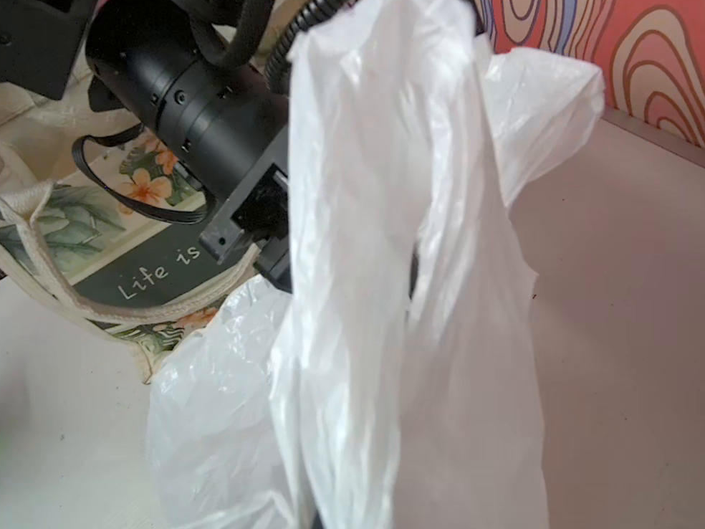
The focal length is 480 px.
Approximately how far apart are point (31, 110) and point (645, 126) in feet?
1.971

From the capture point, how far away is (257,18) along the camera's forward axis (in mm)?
191

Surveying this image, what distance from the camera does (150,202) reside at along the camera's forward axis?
37.5 centimetres

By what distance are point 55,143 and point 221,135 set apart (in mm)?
293

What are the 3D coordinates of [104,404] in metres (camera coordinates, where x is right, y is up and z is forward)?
(-0.243, -0.126, 0.482)

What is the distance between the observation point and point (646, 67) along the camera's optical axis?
485 millimetres

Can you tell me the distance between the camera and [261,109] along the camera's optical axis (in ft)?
0.685

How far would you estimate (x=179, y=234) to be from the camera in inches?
15.51

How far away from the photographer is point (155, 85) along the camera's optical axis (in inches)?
8.20

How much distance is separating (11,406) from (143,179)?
0.318 metres

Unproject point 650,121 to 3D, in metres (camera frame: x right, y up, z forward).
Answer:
(0.325, 0.148, 0.515)

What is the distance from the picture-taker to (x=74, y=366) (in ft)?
1.703

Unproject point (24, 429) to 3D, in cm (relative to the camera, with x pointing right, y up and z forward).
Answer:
(-32.6, -15.2, 49.2)

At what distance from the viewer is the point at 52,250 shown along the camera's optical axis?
0.361m

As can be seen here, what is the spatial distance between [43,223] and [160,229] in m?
0.080

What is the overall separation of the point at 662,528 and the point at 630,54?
1.359 feet

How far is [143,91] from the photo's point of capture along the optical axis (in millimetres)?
211
